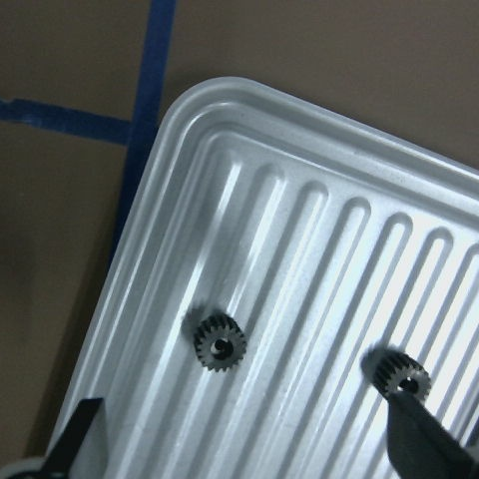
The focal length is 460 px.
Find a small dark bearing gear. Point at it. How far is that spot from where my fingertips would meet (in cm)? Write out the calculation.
Where the fingertips would meet: pixel (243, 406), depth: about 16.0 cm
Small dark bearing gear: pixel (220, 338), depth: about 19.8 cm
Forward = object depth - fingertip depth = 19.8 - 16.0 = 3.8 cm
Right of the fingertips: about -0.7 cm
Down from the fingertips: about -1.5 cm
Distance = sqrt(forward^2 + right^2 + down^2) = sqrt(3.8^2 + (-0.7)^2 + (-1.5)^2) = 4.1 cm
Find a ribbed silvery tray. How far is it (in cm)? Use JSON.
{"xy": [285, 217], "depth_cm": 19.6}
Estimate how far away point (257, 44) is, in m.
0.18
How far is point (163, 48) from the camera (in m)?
0.18
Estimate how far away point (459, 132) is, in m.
0.20
